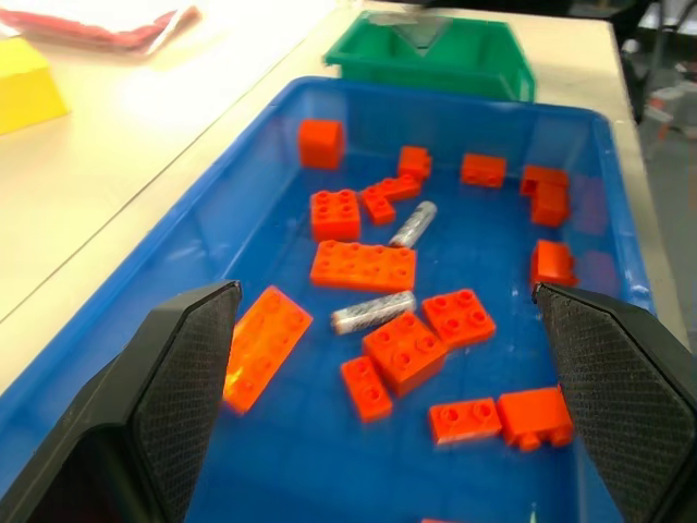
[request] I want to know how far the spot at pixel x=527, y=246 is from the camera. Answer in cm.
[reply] 28.1
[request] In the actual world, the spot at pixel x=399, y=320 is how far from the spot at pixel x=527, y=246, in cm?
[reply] 11.8
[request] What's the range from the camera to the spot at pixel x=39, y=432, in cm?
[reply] 15.9
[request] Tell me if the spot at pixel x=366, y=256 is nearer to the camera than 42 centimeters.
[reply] Yes
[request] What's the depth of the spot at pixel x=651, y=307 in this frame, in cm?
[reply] 17.9
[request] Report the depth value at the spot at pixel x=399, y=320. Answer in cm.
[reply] 21.9
